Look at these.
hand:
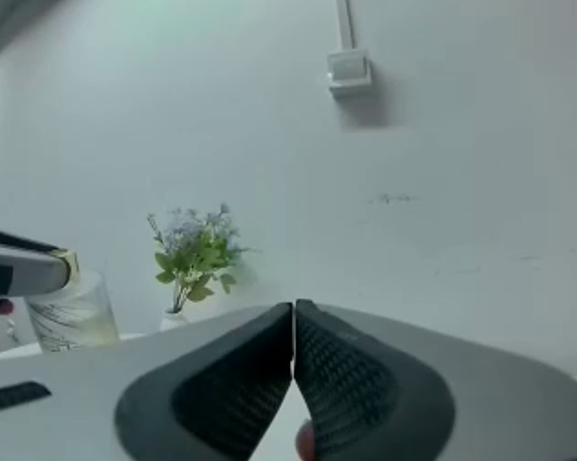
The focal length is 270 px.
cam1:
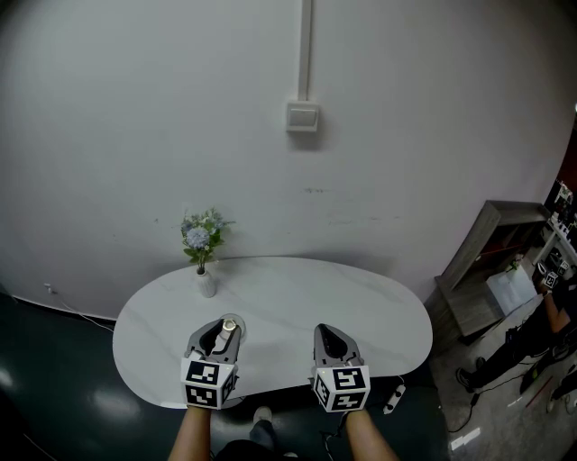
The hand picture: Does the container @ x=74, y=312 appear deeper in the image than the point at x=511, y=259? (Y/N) N
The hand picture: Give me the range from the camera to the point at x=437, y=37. 41.4 cm
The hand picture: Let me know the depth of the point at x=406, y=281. 50.5 cm
